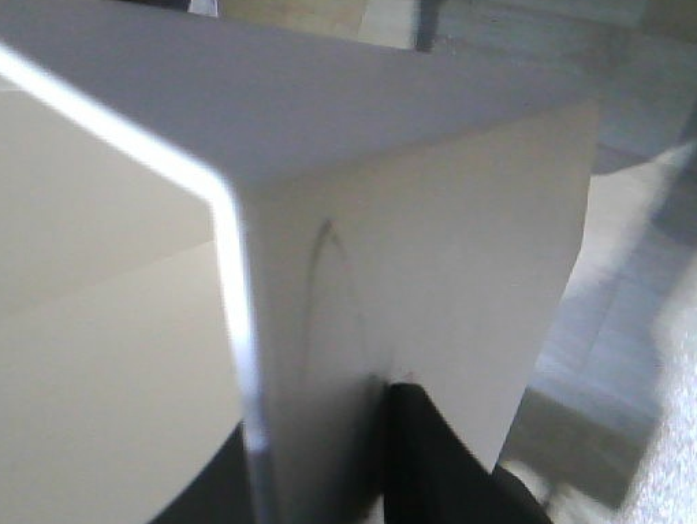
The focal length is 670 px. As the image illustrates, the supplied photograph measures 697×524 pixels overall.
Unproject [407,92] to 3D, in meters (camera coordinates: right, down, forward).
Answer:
(0.011, -0.032, 0.129)

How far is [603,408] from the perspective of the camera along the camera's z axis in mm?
667

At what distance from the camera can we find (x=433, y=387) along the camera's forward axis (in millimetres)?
143

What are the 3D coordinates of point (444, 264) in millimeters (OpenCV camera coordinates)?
(17, 0, 120)

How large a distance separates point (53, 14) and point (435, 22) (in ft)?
3.075

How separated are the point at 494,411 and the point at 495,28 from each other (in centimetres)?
69.3

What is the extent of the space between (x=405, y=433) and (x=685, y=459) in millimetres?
655

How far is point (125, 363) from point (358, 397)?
0.274 m

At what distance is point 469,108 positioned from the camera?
0.137 m

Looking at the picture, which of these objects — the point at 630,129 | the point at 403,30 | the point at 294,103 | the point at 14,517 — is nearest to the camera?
the point at 294,103

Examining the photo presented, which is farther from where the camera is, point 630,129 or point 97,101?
point 630,129

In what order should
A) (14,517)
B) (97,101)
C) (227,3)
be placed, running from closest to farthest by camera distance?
(97,101) < (14,517) < (227,3)

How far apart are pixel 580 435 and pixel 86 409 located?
0.519m

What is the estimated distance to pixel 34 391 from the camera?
334 millimetres

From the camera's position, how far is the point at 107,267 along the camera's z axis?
0.430 m

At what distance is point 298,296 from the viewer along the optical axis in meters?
0.076

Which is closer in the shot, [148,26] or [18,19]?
[18,19]

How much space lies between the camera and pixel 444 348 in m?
0.145

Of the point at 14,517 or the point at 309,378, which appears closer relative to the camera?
the point at 309,378

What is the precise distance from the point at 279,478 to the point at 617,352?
662mm

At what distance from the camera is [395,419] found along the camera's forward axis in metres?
0.103

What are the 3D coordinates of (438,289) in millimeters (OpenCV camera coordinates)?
(16, 5, 121)

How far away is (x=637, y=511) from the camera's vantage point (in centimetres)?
71.1
